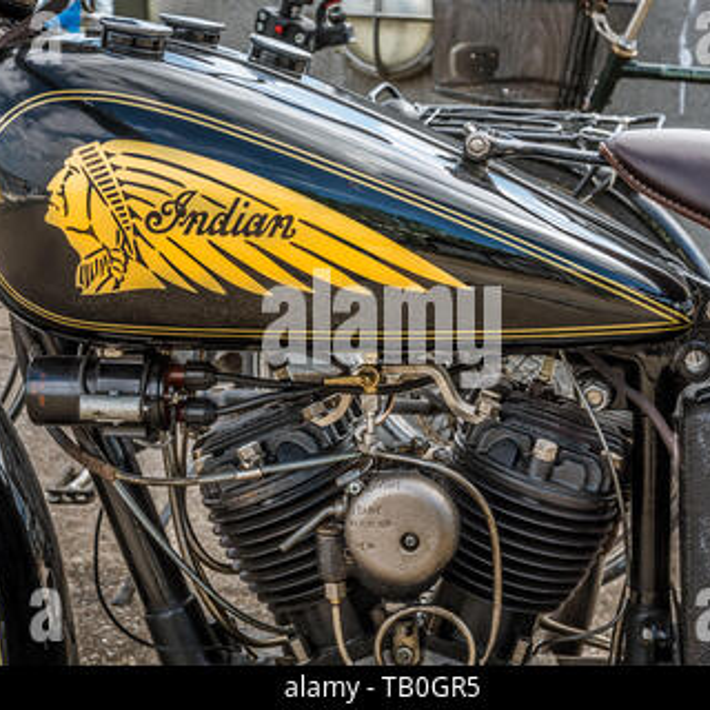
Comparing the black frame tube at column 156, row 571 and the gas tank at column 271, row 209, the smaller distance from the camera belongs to the gas tank.
